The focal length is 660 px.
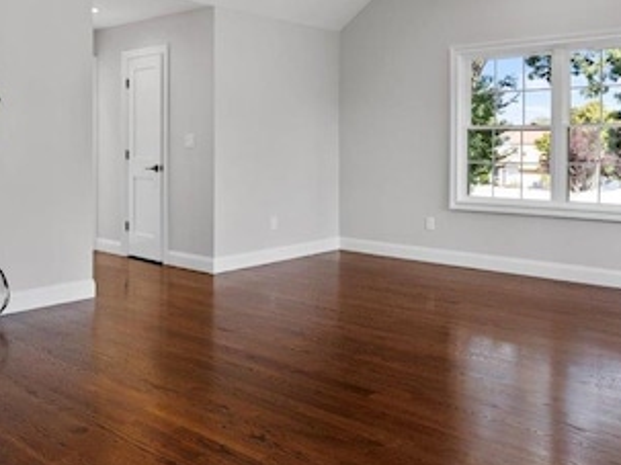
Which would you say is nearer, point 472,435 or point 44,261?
point 472,435

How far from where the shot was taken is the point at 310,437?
2.84m

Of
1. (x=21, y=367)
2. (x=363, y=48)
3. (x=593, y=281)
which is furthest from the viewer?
(x=363, y=48)

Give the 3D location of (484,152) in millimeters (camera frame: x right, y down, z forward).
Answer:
(1703, -789, 6375)

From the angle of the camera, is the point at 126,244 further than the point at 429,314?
Yes

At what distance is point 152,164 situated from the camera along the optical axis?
6709mm

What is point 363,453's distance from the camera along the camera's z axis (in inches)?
106

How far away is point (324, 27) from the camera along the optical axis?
277 inches

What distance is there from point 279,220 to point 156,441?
13.7 feet

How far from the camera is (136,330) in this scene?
173 inches

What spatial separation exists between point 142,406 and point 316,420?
2.66ft

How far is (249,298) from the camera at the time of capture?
527 centimetres

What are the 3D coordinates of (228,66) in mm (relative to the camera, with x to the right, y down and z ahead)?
(-772, -1577, 6144)

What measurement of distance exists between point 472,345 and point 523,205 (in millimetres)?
2414

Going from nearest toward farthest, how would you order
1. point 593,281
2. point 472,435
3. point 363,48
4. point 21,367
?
point 472,435 → point 21,367 → point 593,281 → point 363,48

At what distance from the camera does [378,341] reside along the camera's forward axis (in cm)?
414

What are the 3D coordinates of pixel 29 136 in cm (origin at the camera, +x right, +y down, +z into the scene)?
(-204, -71, 481)

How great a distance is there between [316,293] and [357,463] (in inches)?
112

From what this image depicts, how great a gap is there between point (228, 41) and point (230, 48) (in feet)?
0.20

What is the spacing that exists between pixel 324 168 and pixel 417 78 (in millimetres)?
1422

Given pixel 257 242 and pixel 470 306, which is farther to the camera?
pixel 257 242

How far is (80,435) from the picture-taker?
9.38ft

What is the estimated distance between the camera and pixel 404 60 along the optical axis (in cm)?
672
